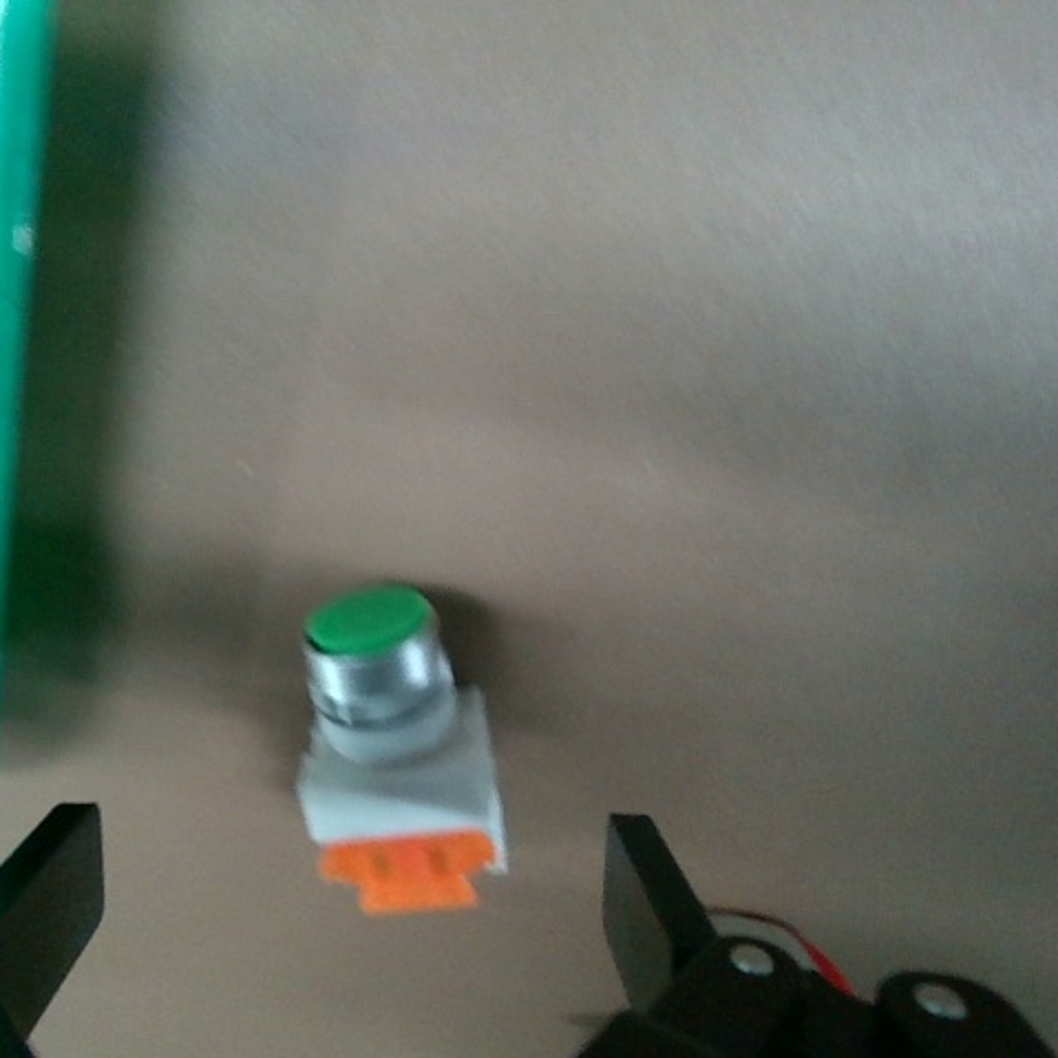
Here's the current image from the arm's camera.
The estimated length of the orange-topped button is 3.2 cm.
